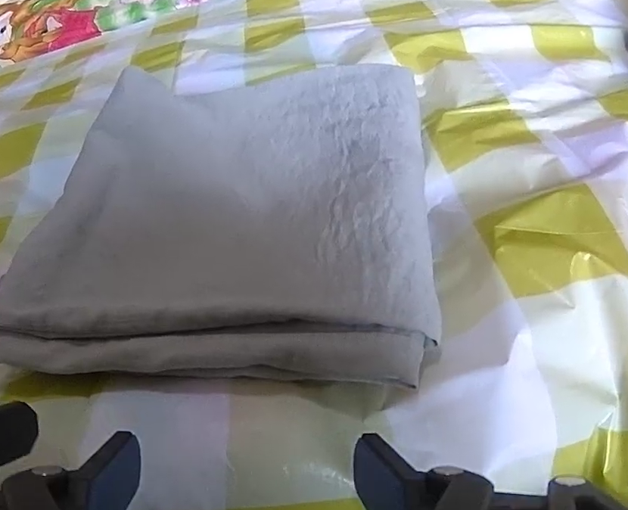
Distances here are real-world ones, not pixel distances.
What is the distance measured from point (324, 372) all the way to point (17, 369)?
5.78 inches

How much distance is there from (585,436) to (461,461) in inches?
1.80

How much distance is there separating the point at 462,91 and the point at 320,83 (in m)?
0.088

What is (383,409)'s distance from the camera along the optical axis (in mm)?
178

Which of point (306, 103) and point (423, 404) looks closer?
point (423, 404)

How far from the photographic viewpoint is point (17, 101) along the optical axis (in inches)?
19.63

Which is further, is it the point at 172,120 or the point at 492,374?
the point at 172,120

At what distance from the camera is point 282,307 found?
19.6 cm

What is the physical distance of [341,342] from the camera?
0.186 m

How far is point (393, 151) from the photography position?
0.268 m

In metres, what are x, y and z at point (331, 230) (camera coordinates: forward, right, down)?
(0.238, 0.008, -0.010)

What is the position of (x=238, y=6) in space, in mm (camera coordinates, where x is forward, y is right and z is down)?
(560, -73, -267)

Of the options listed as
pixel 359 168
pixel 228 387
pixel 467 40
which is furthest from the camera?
pixel 467 40

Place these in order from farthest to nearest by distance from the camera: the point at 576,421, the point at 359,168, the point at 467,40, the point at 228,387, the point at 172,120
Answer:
the point at 467,40
the point at 172,120
the point at 359,168
the point at 228,387
the point at 576,421

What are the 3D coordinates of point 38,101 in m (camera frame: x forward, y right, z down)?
(0.486, -0.260, -0.154)

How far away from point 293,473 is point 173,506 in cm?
4.1

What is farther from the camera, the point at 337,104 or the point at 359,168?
the point at 337,104

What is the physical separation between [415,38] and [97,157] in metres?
0.234

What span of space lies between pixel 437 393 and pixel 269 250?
10.2 centimetres

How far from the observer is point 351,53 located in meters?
0.396

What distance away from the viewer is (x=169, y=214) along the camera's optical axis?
0.273m

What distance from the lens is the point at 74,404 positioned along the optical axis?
20.5cm

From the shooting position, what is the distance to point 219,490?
6.59 inches
